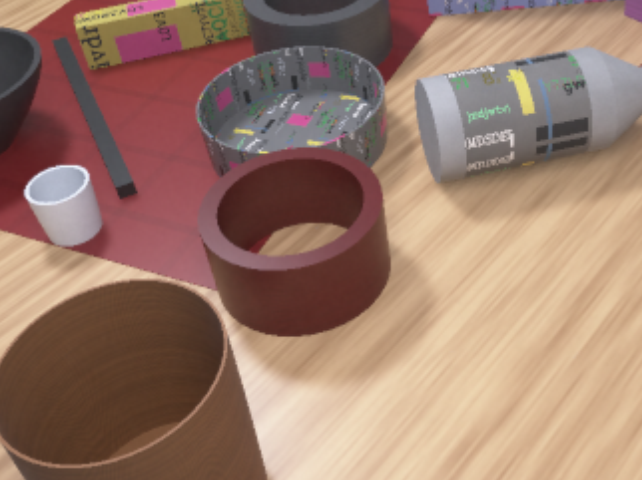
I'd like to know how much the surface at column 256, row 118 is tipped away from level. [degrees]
Around 0°
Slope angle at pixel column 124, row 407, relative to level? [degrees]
Around 88°
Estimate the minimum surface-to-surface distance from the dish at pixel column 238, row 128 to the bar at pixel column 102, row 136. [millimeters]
Around 48 millimeters
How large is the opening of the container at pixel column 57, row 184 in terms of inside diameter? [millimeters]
Around 32 millimeters
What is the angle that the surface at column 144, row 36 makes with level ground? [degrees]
Around 90°
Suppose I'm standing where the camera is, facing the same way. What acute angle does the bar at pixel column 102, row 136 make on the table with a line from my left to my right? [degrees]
Around 66°
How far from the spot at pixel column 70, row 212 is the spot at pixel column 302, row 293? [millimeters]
Around 160 millimeters
